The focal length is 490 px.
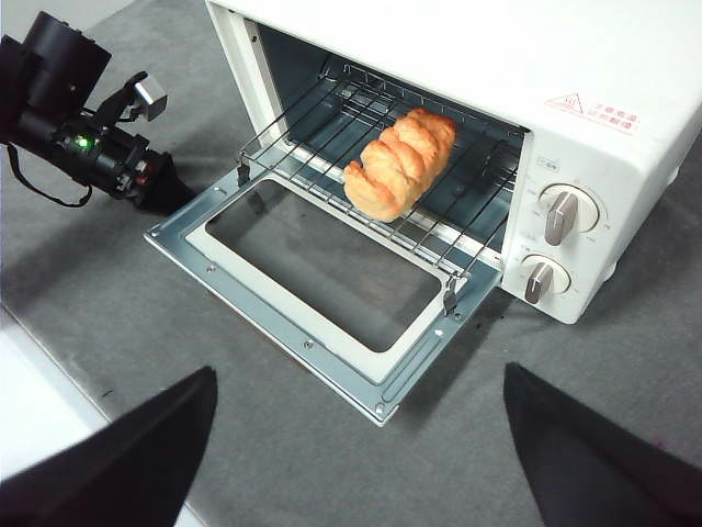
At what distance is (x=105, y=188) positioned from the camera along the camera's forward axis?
0.487 m

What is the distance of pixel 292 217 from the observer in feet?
1.740

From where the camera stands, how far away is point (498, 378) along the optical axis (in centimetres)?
40.5

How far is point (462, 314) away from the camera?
394 mm

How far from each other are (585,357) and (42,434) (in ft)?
1.505

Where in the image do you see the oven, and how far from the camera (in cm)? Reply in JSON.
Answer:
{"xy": [614, 132], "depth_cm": 26.4}

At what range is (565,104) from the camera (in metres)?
0.280

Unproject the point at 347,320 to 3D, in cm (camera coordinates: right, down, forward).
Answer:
(-1.2, 5.3, 45.3)

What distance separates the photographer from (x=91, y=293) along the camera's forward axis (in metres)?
0.501

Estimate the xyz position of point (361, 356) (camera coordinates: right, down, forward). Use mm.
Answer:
(1, 73, 381)

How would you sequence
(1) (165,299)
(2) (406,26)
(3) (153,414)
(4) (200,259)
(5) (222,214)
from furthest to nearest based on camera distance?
1. (5) (222,214)
2. (1) (165,299)
3. (4) (200,259)
4. (2) (406,26)
5. (3) (153,414)

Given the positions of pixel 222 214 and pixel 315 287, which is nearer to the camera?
pixel 315 287

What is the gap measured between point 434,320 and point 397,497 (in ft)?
0.439

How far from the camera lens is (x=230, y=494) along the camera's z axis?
14.84 inches

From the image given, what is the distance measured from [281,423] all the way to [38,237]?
0.363 metres

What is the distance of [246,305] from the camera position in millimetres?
417

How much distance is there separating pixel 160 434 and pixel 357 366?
0.289 metres

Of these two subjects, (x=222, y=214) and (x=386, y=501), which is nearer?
(x=386, y=501)
